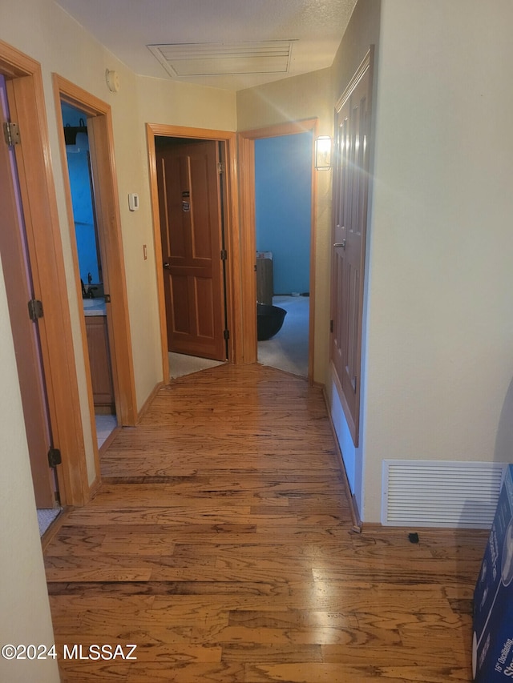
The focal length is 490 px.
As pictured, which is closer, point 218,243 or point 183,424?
point 183,424

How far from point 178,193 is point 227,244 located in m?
0.74

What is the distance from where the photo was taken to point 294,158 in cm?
732

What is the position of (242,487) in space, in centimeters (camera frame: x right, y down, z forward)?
(-8, 79, 266)

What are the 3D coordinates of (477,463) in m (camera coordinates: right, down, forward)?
(0.96, 0.53, 2.14)

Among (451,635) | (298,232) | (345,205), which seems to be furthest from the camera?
(298,232)

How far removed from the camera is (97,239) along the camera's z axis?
336 cm

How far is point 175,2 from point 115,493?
2.45 m

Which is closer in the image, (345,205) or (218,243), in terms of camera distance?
(345,205)

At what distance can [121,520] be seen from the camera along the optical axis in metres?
2.40

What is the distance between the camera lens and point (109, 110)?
294cm

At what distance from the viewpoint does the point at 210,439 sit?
3.22 metres

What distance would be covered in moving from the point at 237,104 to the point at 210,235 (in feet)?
3.70

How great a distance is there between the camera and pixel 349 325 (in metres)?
2.58

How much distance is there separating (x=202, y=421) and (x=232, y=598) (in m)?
1.68

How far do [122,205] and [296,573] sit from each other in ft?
7.91

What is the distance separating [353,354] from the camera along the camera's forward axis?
7.97 ft

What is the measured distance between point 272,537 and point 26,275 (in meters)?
1.63

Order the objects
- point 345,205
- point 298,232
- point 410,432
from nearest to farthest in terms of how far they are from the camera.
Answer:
1. point 410,432
2. point 345,205
3. point 298,232

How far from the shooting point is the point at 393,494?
221 cm

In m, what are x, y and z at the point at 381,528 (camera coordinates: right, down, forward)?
(0.57, 0.85, 2.25)

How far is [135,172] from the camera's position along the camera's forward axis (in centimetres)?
351

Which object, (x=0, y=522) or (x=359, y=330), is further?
(x=359, y=330)
